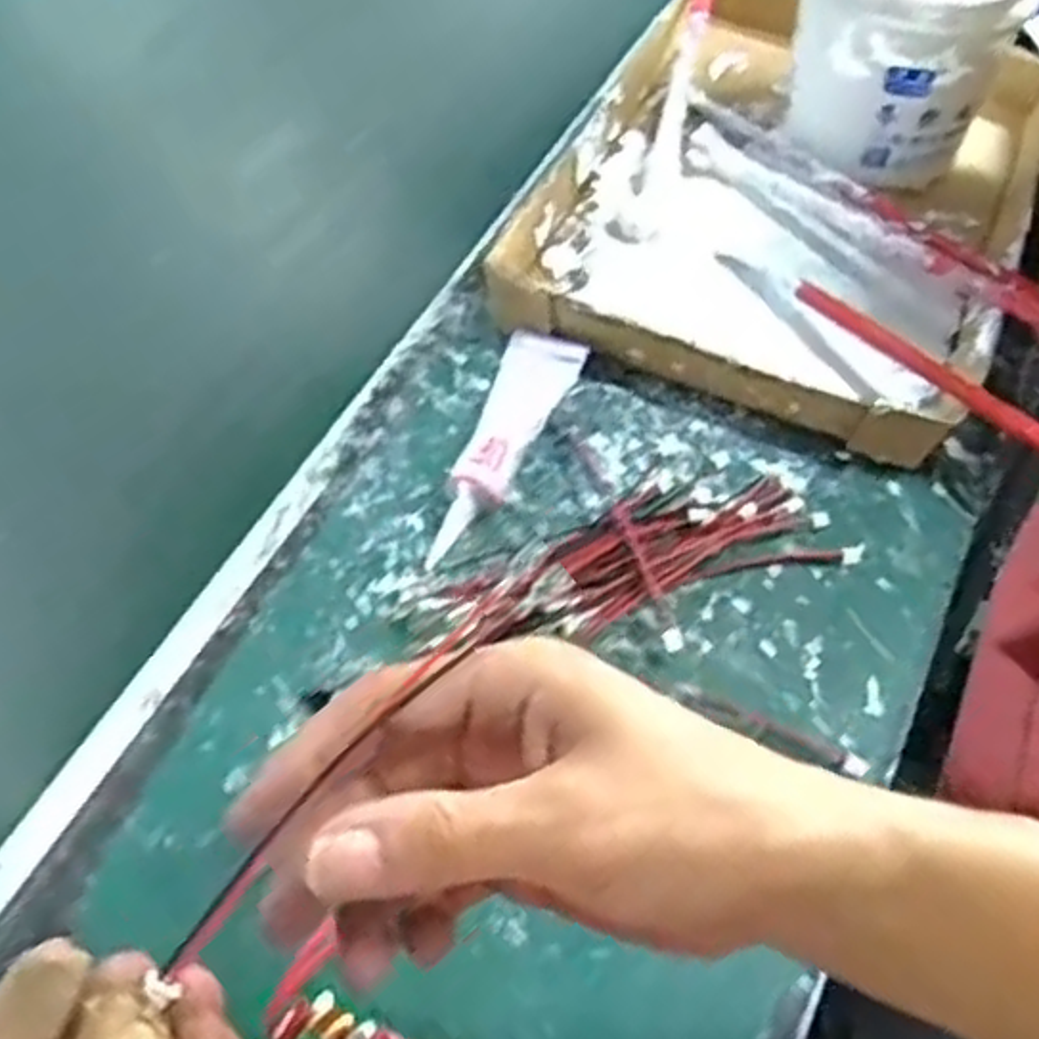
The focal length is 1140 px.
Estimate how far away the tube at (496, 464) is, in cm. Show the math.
Opposite edges: (536, 333), (432, 570)
Actual span: about 11.6 cm
Span in the image = sqrt((536 - 432)^2 + (570 - 333)^2) = 259 px
Depth = focal length * actual span / span in the image = 1140 * 11.6 / 259 = 51.1 cm
